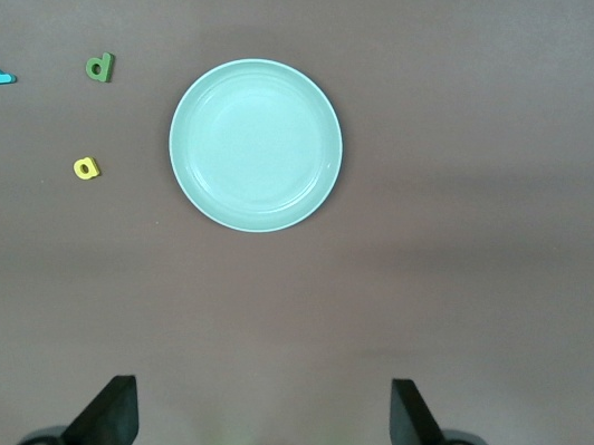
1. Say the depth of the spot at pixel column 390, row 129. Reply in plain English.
The depth at the spot at pixel column 390, row 129 is 51.8 centimeters.
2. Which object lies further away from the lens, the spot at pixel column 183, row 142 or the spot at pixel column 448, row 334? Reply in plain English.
Looking at the spot at pixel column 183, row 142 and the spot at pixel column 448, row 334, the one further back is the spot at pixel column 448, row 334.
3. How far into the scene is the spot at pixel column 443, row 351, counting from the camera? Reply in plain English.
From where the picture was taken, the spot at pixel column 443, row 351 is about 61.8 centimeters away.
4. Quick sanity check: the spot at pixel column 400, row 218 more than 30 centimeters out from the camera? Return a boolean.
True
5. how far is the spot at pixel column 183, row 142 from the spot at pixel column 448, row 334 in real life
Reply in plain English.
Measured in 3D, the distance from the spot at pixel column 448, row 334 to the spot at pixel column 183, row 142 is 44.1 centimeters.
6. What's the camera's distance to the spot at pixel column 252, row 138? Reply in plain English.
In this image, the depth of the spot at pixel column 252, row 138 is roughly 51.6 centimeters.
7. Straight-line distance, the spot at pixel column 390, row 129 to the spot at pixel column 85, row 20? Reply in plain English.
In the real scene, the spot at pixel column 390, row 129 and the spot at pixel column 85, row 20 are separated by 36.5 centimeters, point to point.
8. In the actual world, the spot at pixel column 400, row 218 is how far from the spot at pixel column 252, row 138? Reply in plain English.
Going straight from the spot at pixel column 400, row 218 to the spot at pixel column 252, row 138 covers 21.0 centimeters.
